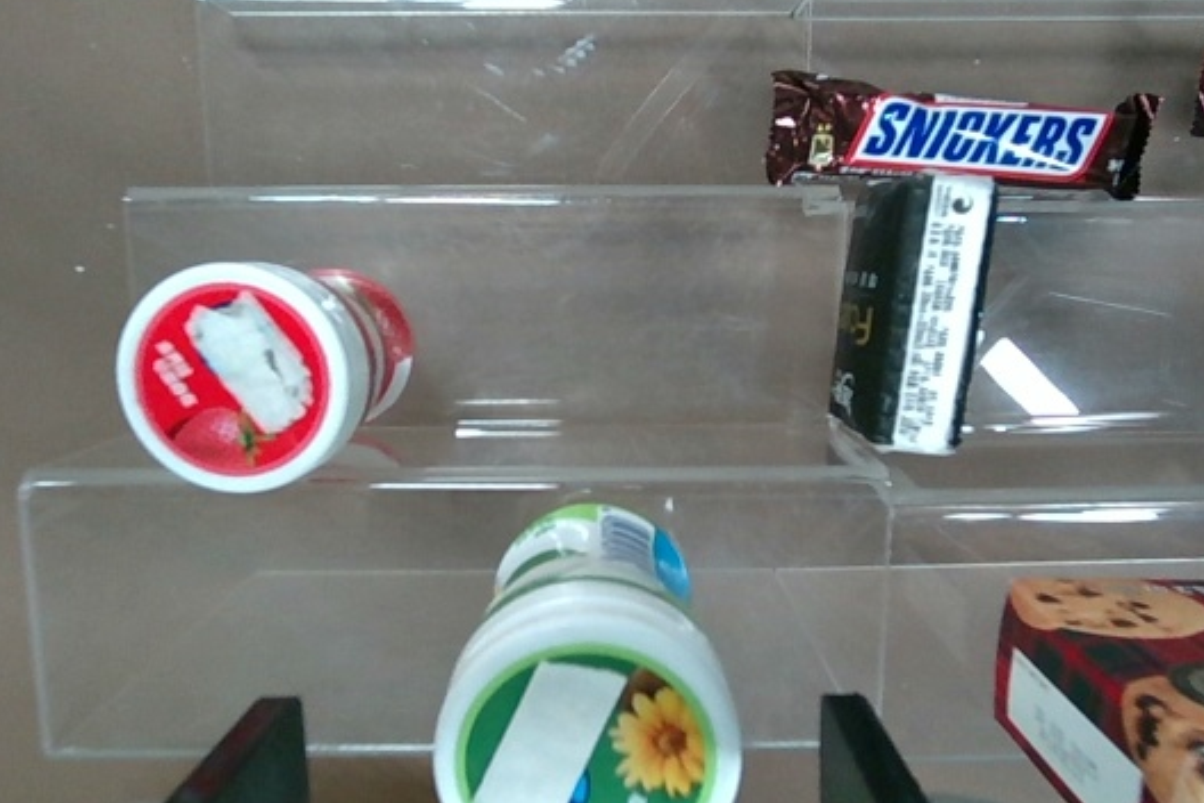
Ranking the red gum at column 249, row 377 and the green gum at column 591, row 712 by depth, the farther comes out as the red gum.
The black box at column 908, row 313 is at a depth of 24 cm.
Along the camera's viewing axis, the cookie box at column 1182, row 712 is 17 cm out.
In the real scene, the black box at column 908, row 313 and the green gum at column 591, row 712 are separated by 14 cm, point to point.
